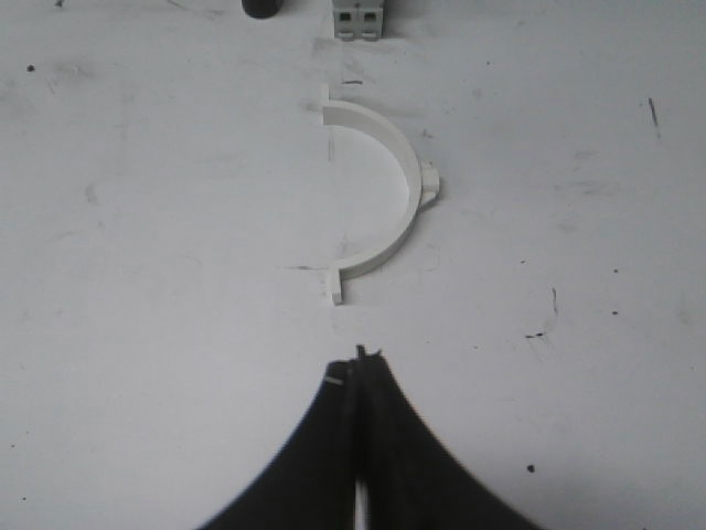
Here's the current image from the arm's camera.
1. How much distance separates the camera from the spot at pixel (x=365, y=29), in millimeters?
Roughly 398mm from the viewpoint.
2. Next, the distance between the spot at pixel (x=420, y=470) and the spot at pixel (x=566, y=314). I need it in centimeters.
Around 28cm, point to point.
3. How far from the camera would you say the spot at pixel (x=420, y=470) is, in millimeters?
72mm or so.
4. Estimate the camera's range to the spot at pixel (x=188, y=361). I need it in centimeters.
Its depth is about 32cm.
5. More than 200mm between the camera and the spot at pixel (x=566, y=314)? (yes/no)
Yes.
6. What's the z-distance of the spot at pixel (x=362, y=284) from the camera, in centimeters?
The spot at pixel (x=362, y=284) sits about 33cm away.
